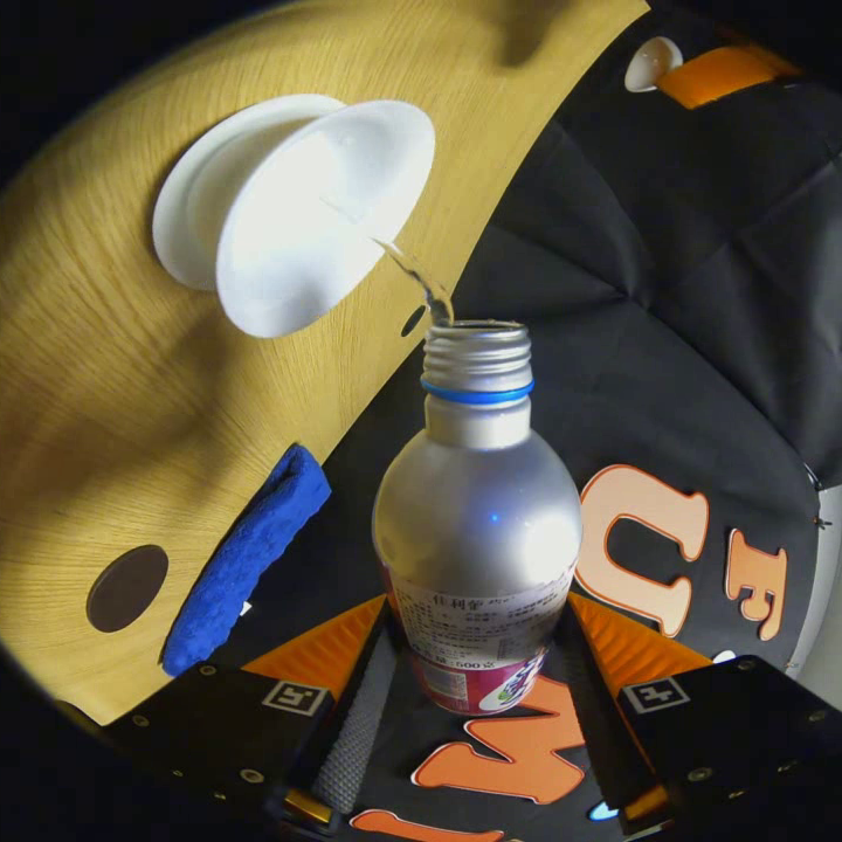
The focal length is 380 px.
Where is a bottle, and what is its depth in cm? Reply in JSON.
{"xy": [476, 498], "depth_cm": 8.4}
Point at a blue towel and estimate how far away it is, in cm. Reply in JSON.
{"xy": [289, 498], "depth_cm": 38.0}
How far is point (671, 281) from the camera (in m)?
0.64
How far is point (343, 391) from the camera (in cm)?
44.7
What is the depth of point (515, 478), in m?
0.09
